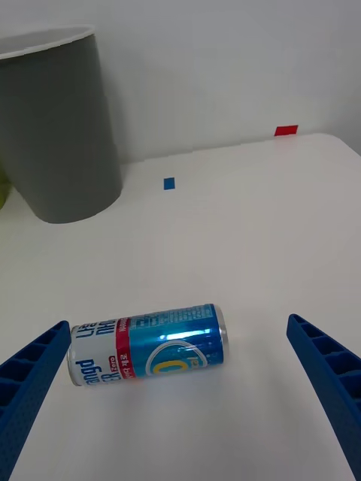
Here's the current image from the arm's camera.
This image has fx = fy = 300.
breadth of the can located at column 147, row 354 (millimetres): 52
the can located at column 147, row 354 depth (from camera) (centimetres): 24
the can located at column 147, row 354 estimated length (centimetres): 13
